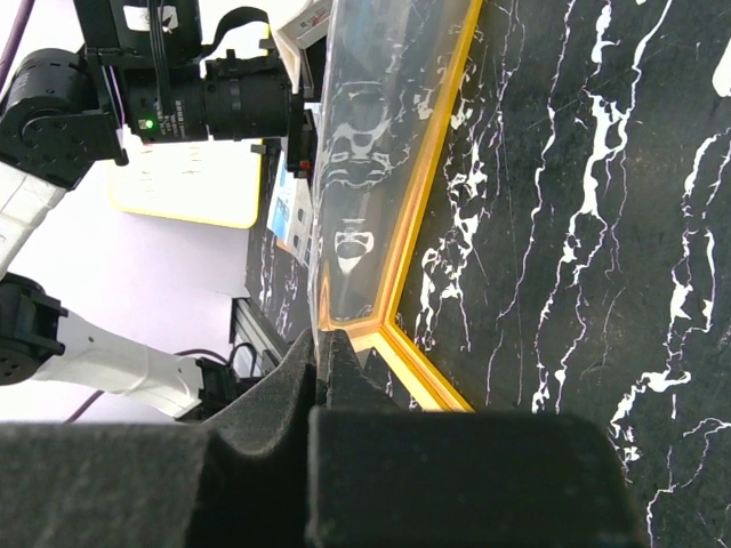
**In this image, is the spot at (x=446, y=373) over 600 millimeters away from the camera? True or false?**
false

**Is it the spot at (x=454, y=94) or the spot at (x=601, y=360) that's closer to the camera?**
the spot at (x=601, y=360)

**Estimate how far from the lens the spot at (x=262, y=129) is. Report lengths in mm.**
363 millimeters

